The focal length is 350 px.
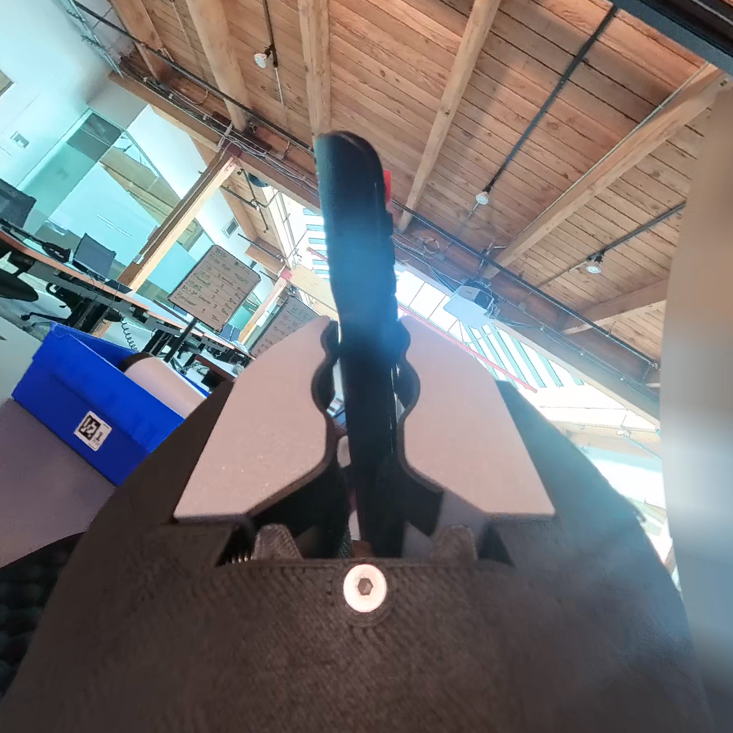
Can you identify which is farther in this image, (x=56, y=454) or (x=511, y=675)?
(x=56, y=454)

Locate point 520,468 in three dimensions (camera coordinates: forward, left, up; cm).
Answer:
(7.2, -3.1, -2.0)

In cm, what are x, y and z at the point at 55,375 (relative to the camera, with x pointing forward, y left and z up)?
(43.4, 37.8, -0.9)

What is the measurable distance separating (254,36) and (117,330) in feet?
13.015

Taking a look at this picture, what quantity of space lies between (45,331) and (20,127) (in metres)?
2.772

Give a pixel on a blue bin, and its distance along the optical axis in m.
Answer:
[84, 403], 0.422 m

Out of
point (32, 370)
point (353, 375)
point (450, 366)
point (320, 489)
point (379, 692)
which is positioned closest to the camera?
point (379, 692)

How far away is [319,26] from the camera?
2.636m

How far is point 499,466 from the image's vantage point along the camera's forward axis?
7.2cm

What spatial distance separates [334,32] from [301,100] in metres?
1.058

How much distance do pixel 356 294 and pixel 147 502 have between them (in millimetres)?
73

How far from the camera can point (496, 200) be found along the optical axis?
3.485 meters

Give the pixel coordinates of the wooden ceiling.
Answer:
(447, 61)

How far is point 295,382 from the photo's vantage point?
94mm

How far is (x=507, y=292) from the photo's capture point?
4552 millimetres

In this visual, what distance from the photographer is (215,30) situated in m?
3.240

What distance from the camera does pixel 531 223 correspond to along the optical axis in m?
3.515

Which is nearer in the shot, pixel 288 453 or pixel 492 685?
pixel 492 685

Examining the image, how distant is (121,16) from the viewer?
363.4 centimetres
